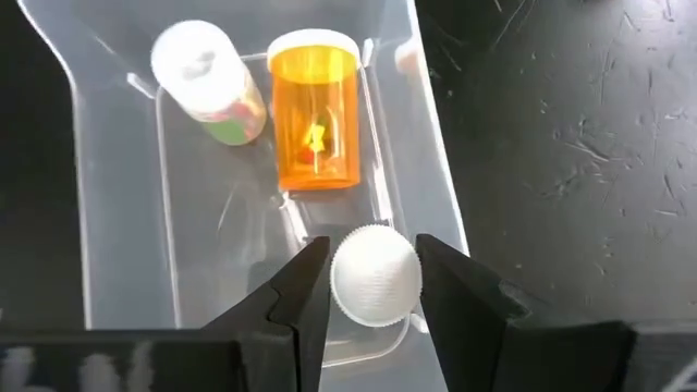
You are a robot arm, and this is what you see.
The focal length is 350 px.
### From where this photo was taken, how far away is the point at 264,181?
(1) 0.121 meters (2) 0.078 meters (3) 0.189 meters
(3) 0.189 meters

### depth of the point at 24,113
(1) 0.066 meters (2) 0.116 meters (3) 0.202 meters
(3) 0.202 meters

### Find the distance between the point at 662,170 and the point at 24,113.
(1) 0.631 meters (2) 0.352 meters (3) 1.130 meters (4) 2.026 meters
(2) 0.352 meters

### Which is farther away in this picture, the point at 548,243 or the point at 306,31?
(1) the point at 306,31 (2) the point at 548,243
(2) the point at 548,243

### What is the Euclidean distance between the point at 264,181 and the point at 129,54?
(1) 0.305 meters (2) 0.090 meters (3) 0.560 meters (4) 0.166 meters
(2) 0.090 meters

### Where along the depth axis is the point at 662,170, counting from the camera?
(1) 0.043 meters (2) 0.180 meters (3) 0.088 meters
(2) 0.180 meters

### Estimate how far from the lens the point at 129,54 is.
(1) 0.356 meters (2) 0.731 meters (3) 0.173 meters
(3) 0.173 meters

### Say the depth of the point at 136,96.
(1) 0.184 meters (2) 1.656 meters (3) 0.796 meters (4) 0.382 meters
(1) 0.184 meters

